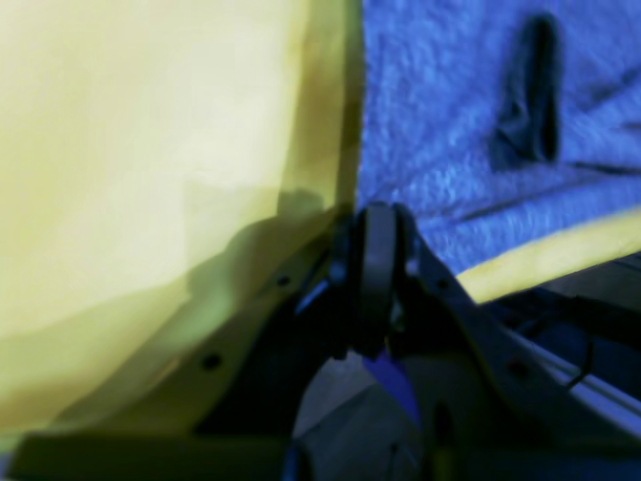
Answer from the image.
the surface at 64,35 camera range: 0.086m
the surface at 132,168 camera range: 0.099m
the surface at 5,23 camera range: 0.082m
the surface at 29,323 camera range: 0.100m
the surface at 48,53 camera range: 0.086m
